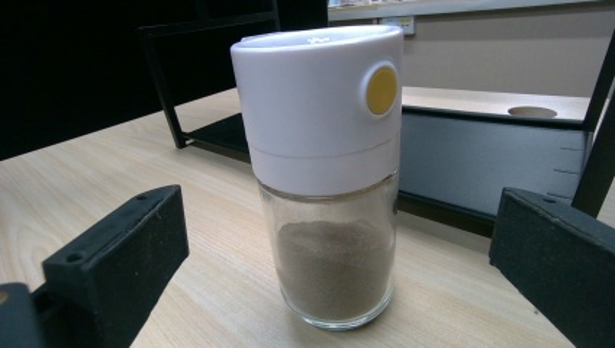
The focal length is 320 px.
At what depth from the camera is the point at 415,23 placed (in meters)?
1.490

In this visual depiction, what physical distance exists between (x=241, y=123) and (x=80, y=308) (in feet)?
1.294

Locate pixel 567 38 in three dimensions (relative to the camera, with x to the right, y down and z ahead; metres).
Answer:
(1.010, -0.525, 1.214)

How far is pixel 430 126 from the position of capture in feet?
1.189

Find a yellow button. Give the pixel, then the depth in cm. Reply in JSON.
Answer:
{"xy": [380, 90], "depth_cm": 10.1}

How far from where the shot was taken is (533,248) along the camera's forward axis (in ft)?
0.247

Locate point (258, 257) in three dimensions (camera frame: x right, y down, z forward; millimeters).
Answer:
(-32, 56, 210)

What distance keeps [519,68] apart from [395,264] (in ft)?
5.001

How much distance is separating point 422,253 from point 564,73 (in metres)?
1.514

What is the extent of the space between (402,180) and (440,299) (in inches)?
4.62

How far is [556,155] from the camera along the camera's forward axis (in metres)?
0.272

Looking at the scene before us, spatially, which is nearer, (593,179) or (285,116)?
(285,116)

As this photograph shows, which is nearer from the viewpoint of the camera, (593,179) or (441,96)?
(593,179)

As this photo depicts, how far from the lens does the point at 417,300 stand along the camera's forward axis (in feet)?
0.548

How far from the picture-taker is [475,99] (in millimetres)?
459

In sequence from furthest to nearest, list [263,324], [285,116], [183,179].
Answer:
[183,179], [263,324], [285,116]

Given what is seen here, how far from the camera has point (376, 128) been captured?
10.7 cm

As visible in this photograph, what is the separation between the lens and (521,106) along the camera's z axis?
0.416m
